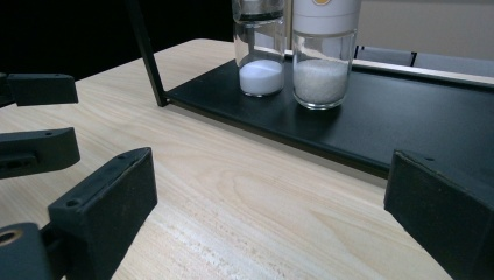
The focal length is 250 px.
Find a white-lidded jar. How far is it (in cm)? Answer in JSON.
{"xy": [324, 18], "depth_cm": 21.3}
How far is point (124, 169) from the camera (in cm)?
6.7
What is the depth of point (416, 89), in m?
0.299
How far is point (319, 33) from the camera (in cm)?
22.2
